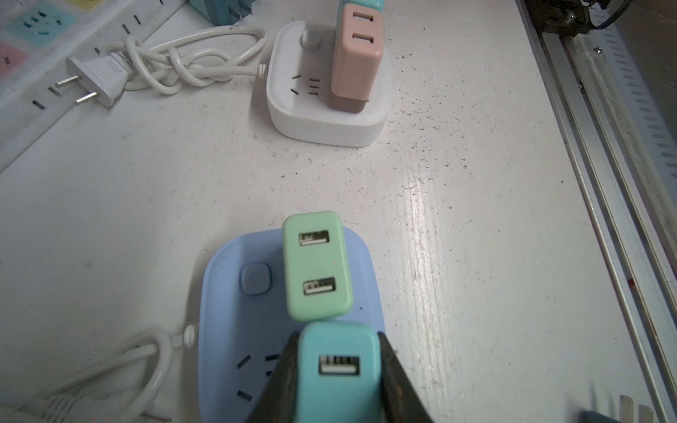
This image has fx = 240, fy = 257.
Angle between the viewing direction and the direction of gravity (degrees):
20 degrees
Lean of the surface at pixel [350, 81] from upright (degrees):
5 degrees
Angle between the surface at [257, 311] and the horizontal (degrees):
3 degrees
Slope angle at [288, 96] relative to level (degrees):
1 degree
